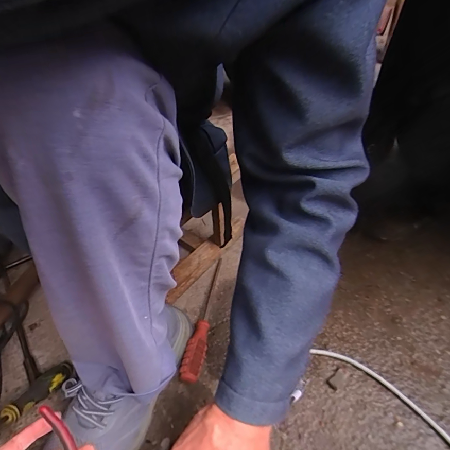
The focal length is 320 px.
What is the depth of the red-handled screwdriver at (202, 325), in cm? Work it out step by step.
Edges: (221, 258), (181, 381)
True size parallel to the image plane ~ 22.1 cm
Apparent size = sqrt((221 - 181)**2 + (381 - 258)**2) = 129 px
Distance from the camera = focal length * true size / apparent size = 320 * 22.1 / 129 = 54.8 cm
